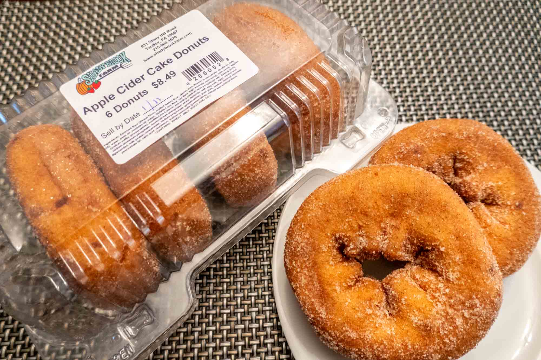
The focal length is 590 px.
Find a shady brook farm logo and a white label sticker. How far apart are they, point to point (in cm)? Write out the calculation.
Shady brook farm logo: pixel (100, 73), depth ≈ 28.8 cm
White label sticker: pixel (157, 85), depth ≈ 28.4 cm
Gap in the image plane ≈ 3.0 cm
Depth gap = 28.8 - 28.4 = 0.4 cm
Straight-line distance = √(gap in the image plane² + depth gap²) = √(3.0² + 0.4²) = 3.0 cm
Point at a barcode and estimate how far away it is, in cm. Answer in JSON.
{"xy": [202, 65], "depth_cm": 29.0}
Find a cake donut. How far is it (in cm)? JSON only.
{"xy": [407, 293], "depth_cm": 26.2}
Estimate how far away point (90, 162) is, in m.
0.272
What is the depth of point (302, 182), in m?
0.327
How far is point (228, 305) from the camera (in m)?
0.313
